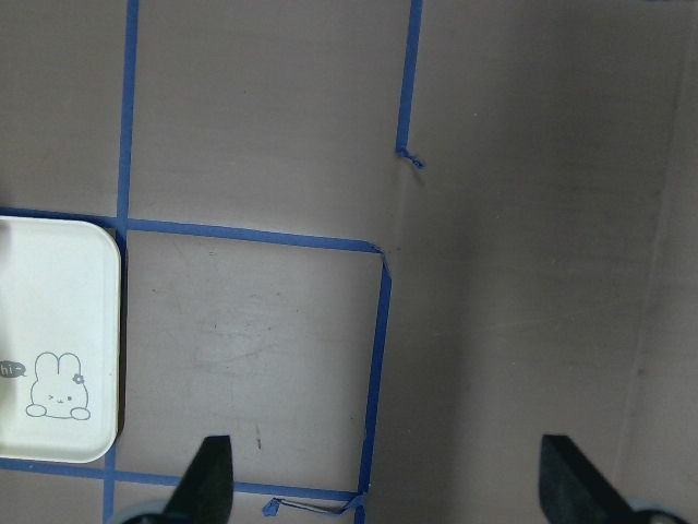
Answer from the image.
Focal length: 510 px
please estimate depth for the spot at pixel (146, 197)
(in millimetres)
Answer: The spot at pixel (146, 197) sits about 451 millimetres away.
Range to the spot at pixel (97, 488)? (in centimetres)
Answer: Depth: 48.1 centimetres.
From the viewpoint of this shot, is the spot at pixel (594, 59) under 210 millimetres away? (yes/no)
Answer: No
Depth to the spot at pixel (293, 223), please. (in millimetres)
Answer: The spot at pixel (293, 223) sits about 455 millimetres away.
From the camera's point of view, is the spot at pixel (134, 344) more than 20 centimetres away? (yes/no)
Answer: Yes
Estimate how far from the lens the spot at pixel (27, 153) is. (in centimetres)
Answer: 44.6 centimetres.
